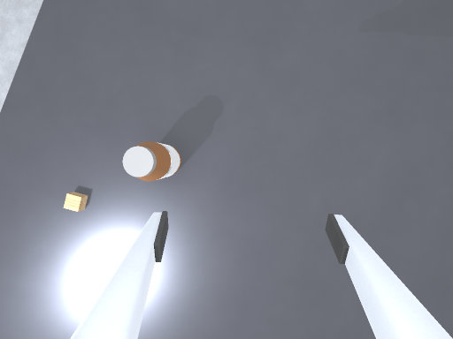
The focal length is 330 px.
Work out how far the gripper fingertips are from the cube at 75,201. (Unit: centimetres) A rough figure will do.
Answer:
37 cm
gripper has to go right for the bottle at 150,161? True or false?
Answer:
False
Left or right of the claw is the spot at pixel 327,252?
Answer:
Right
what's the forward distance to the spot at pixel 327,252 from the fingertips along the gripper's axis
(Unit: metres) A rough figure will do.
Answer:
0.24 m
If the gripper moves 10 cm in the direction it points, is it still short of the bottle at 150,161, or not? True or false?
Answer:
True
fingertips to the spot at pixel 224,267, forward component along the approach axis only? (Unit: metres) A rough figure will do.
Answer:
0.23 m
